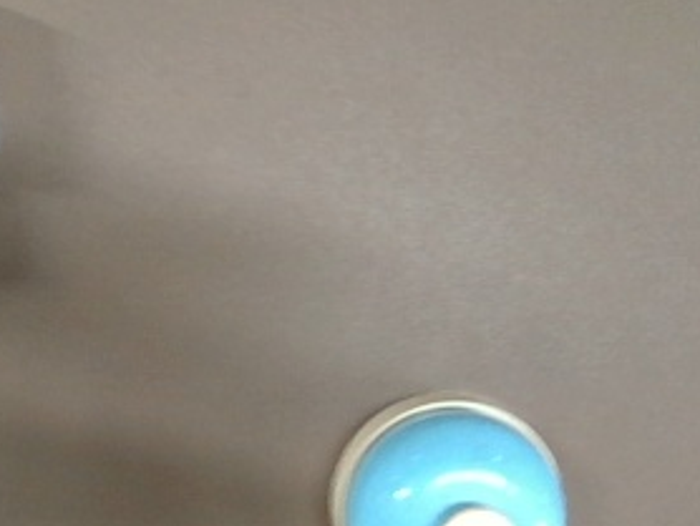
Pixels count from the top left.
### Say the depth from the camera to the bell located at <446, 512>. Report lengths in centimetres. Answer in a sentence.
I'd say 24.1 centimeters.

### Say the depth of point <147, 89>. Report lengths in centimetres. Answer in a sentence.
I'd say 26.5 centimeters.

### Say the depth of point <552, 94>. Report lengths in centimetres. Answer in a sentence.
I'd say 27.8 centimeters.

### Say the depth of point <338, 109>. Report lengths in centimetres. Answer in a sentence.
I'd say 27.1 centimeters.

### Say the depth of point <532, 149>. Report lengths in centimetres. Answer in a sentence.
I'd say 27.8 centimeters.

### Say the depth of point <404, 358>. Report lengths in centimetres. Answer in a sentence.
I'd say 27.5 centimeters.

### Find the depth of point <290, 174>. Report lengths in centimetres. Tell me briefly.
Roughly 27.0 centimeters.

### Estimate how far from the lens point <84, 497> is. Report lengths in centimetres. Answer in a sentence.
The depth is 26.6 centimeters.

